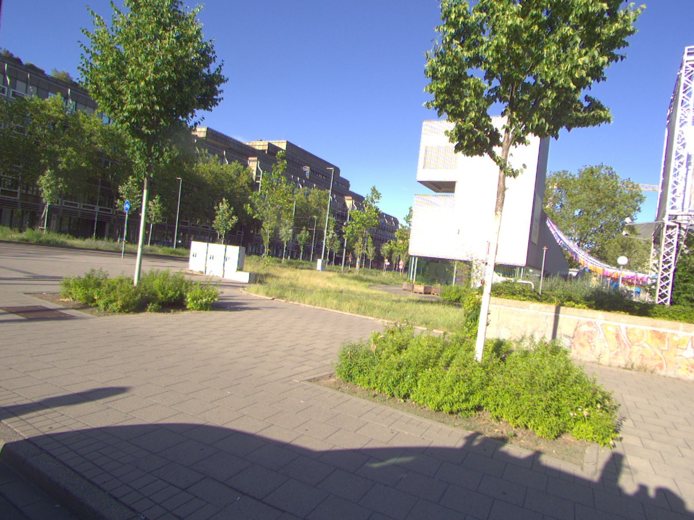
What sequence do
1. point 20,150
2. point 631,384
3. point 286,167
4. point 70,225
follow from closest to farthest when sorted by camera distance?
point 631,384, point 286,167, point 20,150, point 70,225

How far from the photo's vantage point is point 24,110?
163 ft

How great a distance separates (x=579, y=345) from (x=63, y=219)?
78.6 meters

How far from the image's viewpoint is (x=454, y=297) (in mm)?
23381

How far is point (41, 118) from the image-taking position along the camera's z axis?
2024 inches

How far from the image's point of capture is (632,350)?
7376 millimetres

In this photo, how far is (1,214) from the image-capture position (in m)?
60.7

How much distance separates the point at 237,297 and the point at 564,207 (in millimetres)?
68761

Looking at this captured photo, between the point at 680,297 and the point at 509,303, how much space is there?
8.84m

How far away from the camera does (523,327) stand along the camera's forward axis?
27.6 feet

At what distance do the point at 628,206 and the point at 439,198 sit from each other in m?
47.4

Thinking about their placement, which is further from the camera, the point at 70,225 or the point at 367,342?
the point at 70,225

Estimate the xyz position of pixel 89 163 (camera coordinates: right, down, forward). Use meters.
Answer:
(-30.04, -10.80, 52.02)

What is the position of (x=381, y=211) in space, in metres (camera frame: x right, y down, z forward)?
(3.12, -4.17, 38.02)

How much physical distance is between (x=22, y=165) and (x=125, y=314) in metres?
54.7

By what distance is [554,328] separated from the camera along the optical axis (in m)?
8.08

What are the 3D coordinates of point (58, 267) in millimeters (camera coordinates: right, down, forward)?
(-10239, 261, 15799)

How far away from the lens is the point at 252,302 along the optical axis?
36.2 ft

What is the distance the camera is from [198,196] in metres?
69.7

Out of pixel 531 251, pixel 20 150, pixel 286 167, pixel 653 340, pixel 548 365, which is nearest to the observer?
pixel 548 365

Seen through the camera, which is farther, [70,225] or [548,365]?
[70,225]

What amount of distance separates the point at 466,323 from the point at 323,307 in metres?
3.79

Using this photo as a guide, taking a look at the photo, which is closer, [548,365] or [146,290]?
[548,365]
